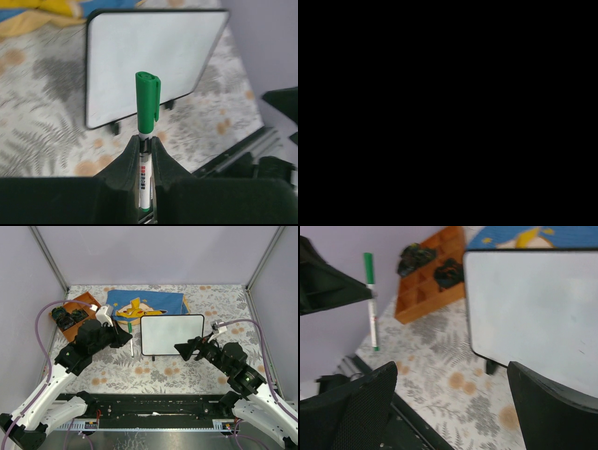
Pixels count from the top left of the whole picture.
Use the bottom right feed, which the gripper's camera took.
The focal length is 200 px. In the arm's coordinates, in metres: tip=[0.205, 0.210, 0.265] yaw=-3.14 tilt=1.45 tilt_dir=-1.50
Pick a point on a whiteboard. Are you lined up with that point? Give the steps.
Whiteboard: pixel (562, 310)
Going straight down, the gripper lands at: (534, 421)
Error right in the image ≈ 0.088 m
Error up in the image ≈ 0.108 m
Image right, in the arm's axes = (cos(yaw), sin(yaw)) = (cos(-3.14), sin(-3.14)) = (-1.000, -0.002)
Image up, in the arm's axes = (-sin(yaw), cos(yaw)) = (0.002, -1.000)
Move = error right × image right + error up × image up = 0.088 × (-1.000, -0.002) + 0.108 × (0.002, -1.000) = (-0.088, -0.108) m
Goal = tip + move = (0.205, 0.210) + (-0.088, -0.108) = (0.117, 0.102) m
Distance to move = √((-0.088)² + (-0.108)²) = 0.139 m
Lined up (within 0.02 m)? 0.139 ≥ 0.02, so no
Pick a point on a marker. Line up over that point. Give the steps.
Marker: pixel (371, 314)
Going straight down, the gripper lands at: (534, 421)
Error right in the image ≈ -0.150 m
Error up in the image ≈ 0.122 m
Image right, in the arm's axes = (cos(yaw), sin(yaw)) = (cos(-3.14), sin(-3.14)) = (-1.000, -0.002)
Image up, in the arm's axes = (-sin(yaw), cos(yaw)) = (0.002, -1.000)
Move = error right × image right + error up × image up = -0.150 × (-1.000, -0.002) + 0.122 × (0.002, -1.000) = (0.150, -0.122) m
Goal = tip + move = (0.205, 0.210) + (0.150, -0.122) = (0.355, 0.088) m
Distance to move = √(0.150² + (-0.122)²) = 0.193 m
Lined up before the move (within 0.02 m)? 0.193 ≥ 0.02, so no
